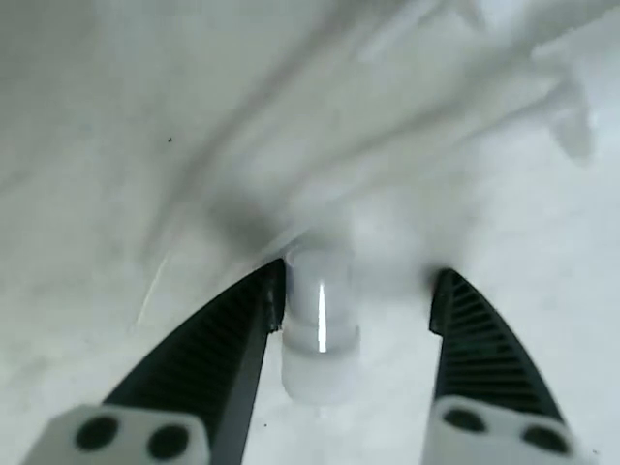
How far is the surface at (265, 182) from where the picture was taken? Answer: I'd say 12.1 cm.
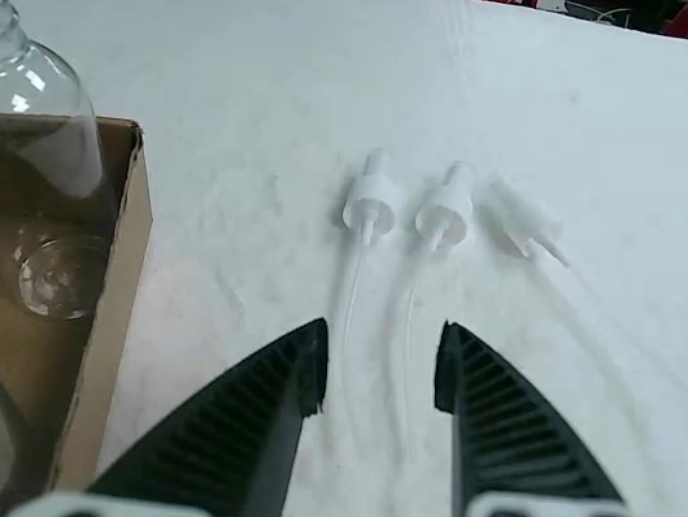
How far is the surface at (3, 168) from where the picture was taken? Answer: I'd say 16.8 cm.
